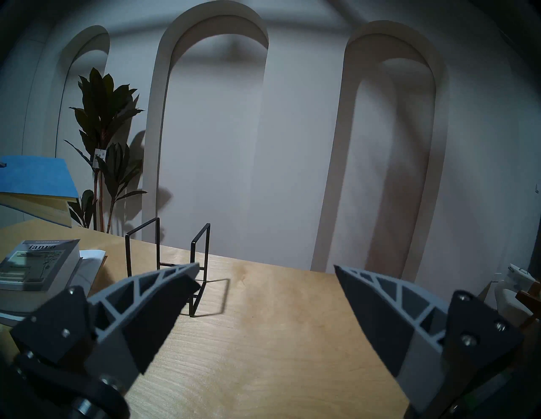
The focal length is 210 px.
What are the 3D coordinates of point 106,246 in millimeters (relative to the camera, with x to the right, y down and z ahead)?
(-456, 106, 531)

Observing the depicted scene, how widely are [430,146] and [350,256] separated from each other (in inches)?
41.31

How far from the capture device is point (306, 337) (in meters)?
0.329

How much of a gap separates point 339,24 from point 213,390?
5.892 feet

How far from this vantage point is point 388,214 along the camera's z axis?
1.511 metres

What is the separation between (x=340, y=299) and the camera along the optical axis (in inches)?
17.67

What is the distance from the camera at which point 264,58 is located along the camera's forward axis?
139.5cm

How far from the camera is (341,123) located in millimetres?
1440

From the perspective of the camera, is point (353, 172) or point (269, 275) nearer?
point (269, 275)

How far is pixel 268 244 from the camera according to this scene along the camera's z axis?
4.693 feet

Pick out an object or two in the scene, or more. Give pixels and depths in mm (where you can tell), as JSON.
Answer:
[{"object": "black wire-frame rack", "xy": [169, 263]}, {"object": "wide plain white book", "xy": [90, 257], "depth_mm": 434}, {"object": "thin blue book", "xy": [35, 178]}]

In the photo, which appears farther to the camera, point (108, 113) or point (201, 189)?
point (201, 189)

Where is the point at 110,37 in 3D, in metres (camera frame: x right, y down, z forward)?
(-1.278, -1.397, 1.260)

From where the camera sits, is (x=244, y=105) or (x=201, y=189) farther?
(x=201, y=189)

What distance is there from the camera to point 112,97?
108.3 cm

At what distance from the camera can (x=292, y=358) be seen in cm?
28.4

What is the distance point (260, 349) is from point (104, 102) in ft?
5.038

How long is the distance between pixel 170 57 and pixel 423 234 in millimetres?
2339
